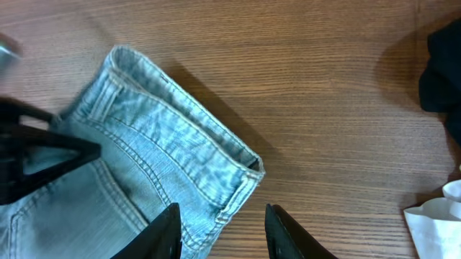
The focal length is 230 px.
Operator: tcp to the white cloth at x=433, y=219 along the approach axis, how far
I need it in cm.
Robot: 8.0 cm more.
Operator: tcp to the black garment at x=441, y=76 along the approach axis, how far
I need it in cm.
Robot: 12.1 cm more.
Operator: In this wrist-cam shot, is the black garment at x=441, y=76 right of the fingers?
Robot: Yep
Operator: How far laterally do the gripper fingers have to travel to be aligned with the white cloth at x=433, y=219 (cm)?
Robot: It's 17.8 cm right.
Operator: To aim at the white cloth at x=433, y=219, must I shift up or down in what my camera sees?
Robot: Down, in its own frame.
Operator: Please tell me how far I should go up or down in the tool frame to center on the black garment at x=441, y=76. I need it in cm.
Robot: 3.1 cm up.
